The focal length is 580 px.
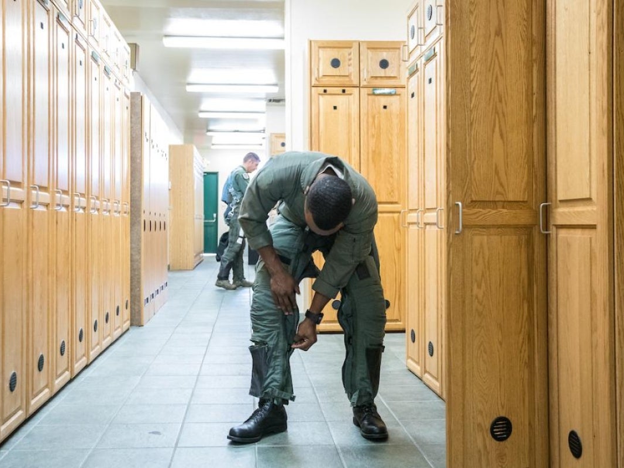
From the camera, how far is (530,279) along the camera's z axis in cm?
196

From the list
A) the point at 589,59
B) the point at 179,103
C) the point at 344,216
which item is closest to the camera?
the point at 589,59

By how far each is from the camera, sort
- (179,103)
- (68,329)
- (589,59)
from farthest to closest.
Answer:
(179,103), (68,329), (589,59)

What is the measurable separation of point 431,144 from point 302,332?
1499mm

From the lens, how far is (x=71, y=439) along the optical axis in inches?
99.7

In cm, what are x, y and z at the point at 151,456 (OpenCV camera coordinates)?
(-64, 89, 233)

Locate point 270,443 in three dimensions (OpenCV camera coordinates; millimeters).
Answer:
(-177, 894, 2489)

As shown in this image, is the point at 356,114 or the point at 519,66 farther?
the point at 356,114

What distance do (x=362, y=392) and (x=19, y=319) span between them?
1.56 meters

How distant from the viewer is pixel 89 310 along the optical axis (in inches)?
153

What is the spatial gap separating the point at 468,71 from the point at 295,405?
193 cm

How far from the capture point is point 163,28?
25.8 ft

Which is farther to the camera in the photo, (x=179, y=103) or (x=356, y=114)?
(x=179, y=103)

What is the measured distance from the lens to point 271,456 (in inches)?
92.2

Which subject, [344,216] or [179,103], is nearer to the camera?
[344,216]

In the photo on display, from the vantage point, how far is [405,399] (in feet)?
10.4

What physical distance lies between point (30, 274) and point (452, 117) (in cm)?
206

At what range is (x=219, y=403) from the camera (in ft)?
10.1

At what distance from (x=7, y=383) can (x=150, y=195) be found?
355 centimetres

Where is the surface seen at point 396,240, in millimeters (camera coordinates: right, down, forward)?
(719, 52, 4937)

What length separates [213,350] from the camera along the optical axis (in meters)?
4.38

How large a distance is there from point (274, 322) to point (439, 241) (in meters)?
1.18

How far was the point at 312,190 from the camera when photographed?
212cm
